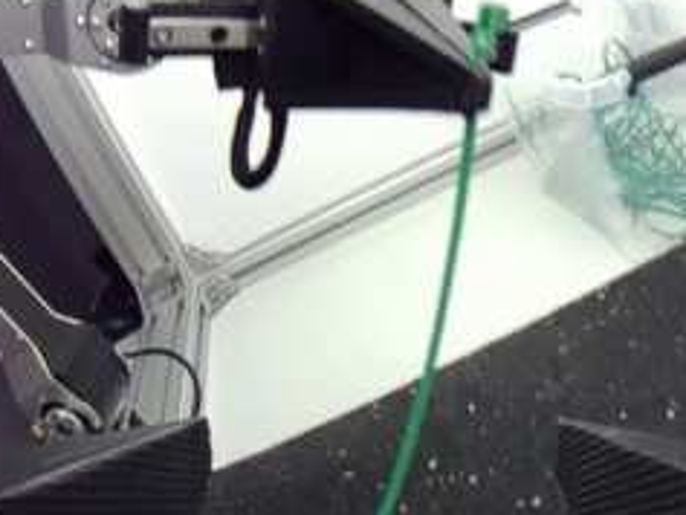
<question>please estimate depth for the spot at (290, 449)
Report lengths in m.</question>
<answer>0.505 m</answer>
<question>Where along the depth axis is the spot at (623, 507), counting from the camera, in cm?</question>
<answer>8.6 cm</answer>
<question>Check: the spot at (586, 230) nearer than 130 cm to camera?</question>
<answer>yes</answer>
